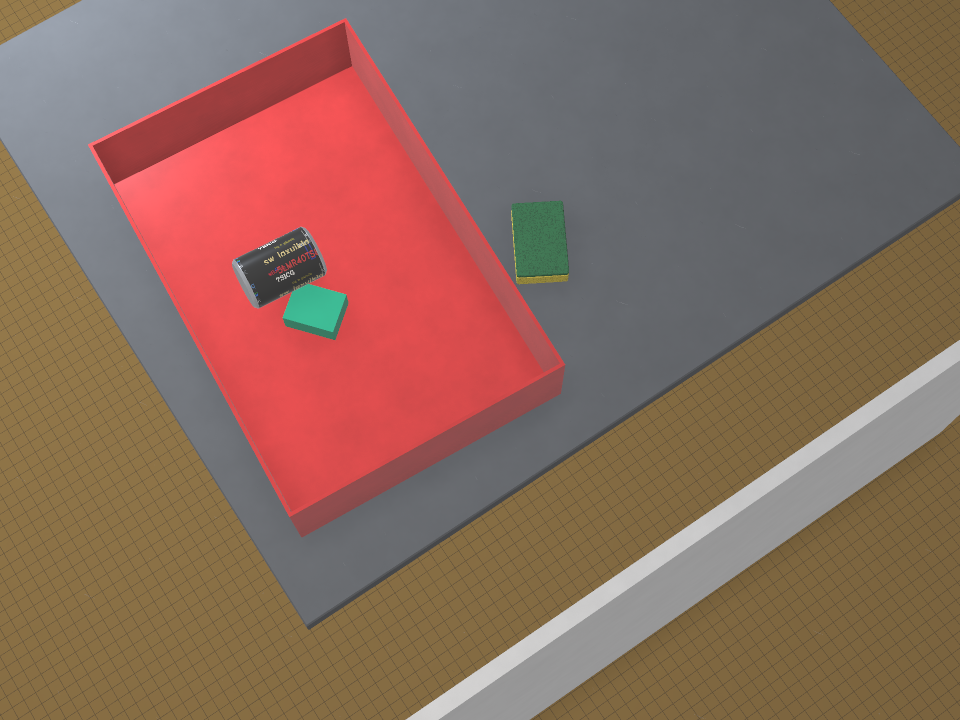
distance from camera to the sponge @ 539,242: 196 cm
straight-line distance the can @ 279,267 to point 259,108: 31 cm
point 522,477 z distance from camera: 188 cm
the can @ 279,267 z-depth: 187 cm
